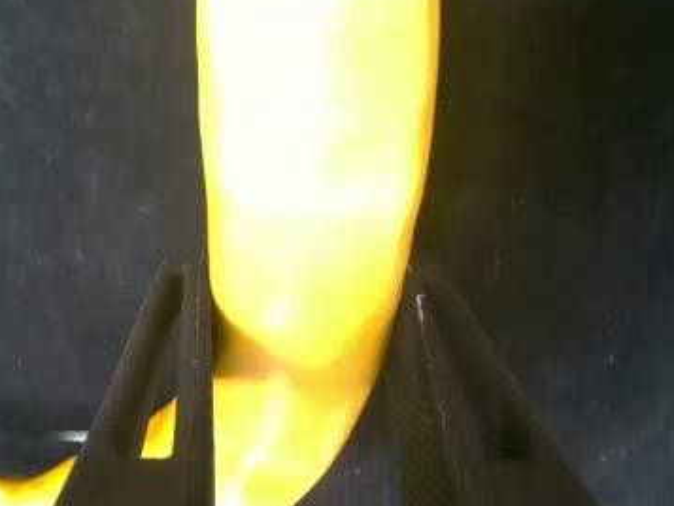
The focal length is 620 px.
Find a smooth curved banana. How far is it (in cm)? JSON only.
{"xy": [310, 193], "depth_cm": 9.2}
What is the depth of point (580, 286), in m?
0.129
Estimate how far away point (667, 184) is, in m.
0.114
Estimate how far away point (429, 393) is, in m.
0.094
